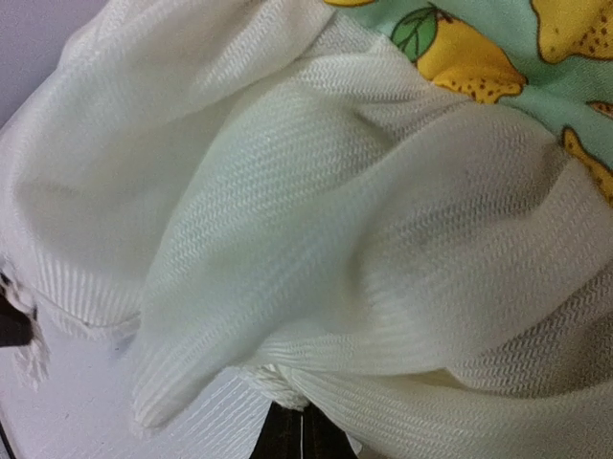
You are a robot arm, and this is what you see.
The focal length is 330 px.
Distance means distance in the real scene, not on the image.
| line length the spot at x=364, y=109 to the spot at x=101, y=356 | 18 cm. |
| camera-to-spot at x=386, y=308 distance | 5 cm. |
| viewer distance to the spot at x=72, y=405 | 14 cm. |
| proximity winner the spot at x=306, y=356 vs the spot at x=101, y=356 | The spot at x=306, y=356. |
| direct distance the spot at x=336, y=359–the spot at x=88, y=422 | 17 cm. |
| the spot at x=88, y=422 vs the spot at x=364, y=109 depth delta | 8 cm. |
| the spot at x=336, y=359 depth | 6 cm. |
